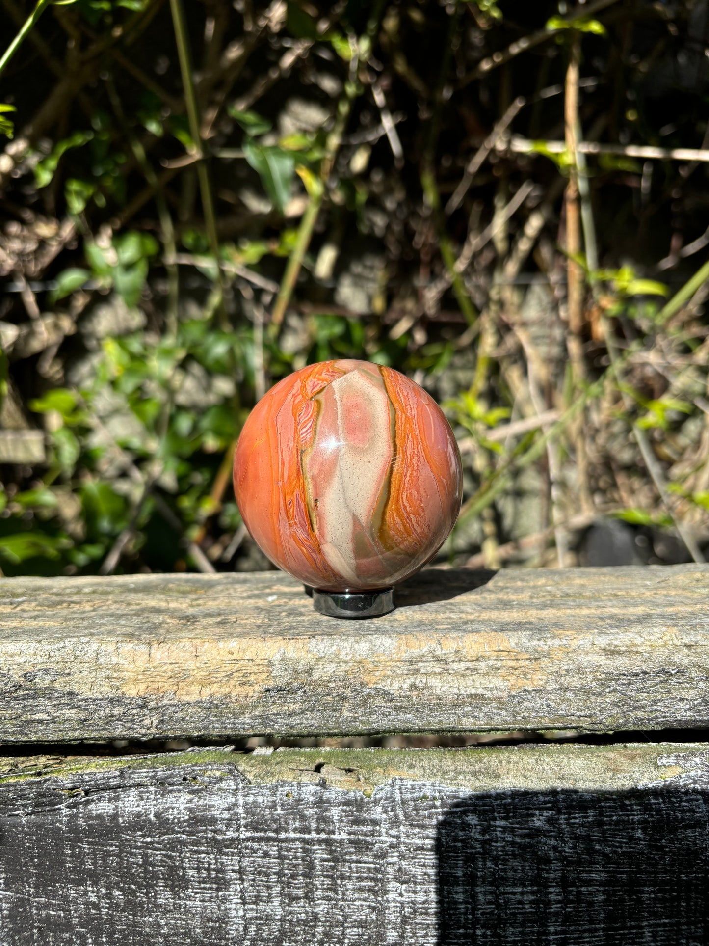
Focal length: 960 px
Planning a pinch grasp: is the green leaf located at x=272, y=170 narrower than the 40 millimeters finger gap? yep
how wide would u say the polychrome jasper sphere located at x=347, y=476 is 64 millimeters
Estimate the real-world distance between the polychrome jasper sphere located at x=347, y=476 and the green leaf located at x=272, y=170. 216 millimeters
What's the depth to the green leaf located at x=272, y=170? 425 millimeters
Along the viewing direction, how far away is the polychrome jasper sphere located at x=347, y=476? 260 millimeters
